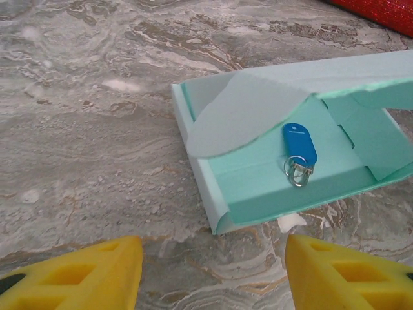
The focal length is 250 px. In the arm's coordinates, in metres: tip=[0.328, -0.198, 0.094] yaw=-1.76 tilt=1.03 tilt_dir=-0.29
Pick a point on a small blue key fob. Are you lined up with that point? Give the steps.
Small blue key fob: at (301, 142)
Spot straight below the gripper: (194, 277)
Offset right in the image ≈ 0.082 m
Offset up in the image ≈ 0.100 m
Image right, in the arm's axes = (cos(yaw), sin(yaw)) = (cos(-1.76), sin(-1.76)) = (-0.188, -0.982)
Image up, in the arm's axes = (-sin(yaw), cos(yaw)) = (0.982, -0.188)
Move = offset right × image right + offset up × image up = 0.082 × (-0.188, -0.982) + 0.100 × (0.982, -0.188) = (0.083, -0.099) m
Target = tip + move = (0.328, -0.198) + (0.083, -0.099) = (0.411, -0.297) m
Distance to move = √(0.083² + (-0.099)²) = 0.129 m
Lined up (within 0.02 m)? 0.129 ≥ 0.02, so no
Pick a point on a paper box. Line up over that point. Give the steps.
Paper box: at (258, 183)
Spot straight below the gripper: (194, 277)
Offset right in the image ≈ 0.046 m
Offset up in the image ≈ 0.067 m
Image right, in the arm's axes = (cos(yaw), sin(yaw)) = (cos(-1.76), sin(-1.76)) = (-0.188, -0.982)
Image up, in the arm's axes = (-sin(yaw), cos(yaw)) = (0.982, -0.188)
Move = offset right × image right + offset up × image up = 0.046 × (-0.188, -0.982) + 0.067 × (0.982, -0.188) = (0.057, -0.058) m
Target = tip + move = (0.328, -0.198) + (0.057, -0.058) = (0.385, -0.256) m
Distance to move = √(0.057² + (-0.058)²) = 0.081 m
Lined up before the move (within 0.02 m)? 0.081 ≥ 0.02, so no
